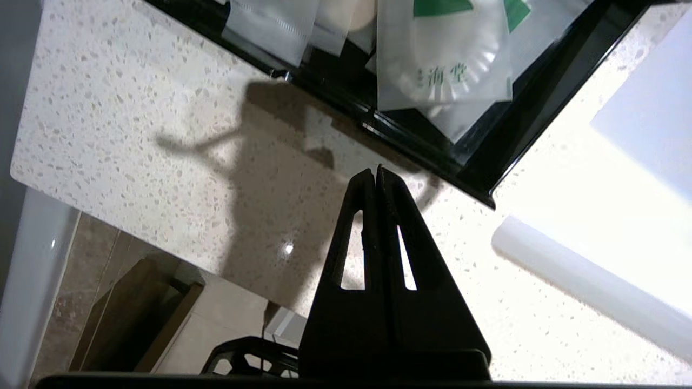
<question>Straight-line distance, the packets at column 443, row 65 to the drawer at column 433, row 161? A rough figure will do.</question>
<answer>About 6 centimeters, straight-line.</answer>
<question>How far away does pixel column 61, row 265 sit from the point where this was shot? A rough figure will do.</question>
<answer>The depth is 62 centimeters.</answer>
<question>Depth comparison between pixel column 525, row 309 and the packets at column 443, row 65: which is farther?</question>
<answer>Pixel column 525, row 309 sits farther back.</answer>
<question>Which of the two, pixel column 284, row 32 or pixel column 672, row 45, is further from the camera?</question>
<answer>I'd go with pixel column 672, row 45.</answer>
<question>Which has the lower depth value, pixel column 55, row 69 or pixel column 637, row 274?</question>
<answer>Pixel column 55, row 69 is closer to the camera.</answer>
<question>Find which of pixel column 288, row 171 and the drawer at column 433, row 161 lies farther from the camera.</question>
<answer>Pixel column 288, row 171 is further.</answer>
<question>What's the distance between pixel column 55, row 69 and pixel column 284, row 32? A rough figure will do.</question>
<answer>The distance is about 16 centimeters.</answer>
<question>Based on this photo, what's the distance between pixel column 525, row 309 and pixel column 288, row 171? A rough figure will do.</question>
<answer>The distance is about 22 centimeters.</answer>
